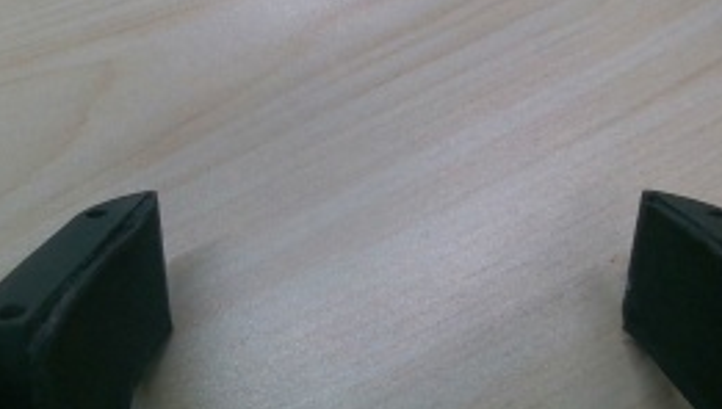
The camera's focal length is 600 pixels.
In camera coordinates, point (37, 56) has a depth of 13.4 cm.
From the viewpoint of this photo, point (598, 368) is 10.7 cm away.
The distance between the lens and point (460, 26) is 14.2 cm.
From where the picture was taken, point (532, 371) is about 10.6 cm away.
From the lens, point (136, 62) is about 13.4 cm away.
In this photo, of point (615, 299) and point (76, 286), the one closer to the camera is point (76, 286).
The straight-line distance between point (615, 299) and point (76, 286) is 9.1 cm.
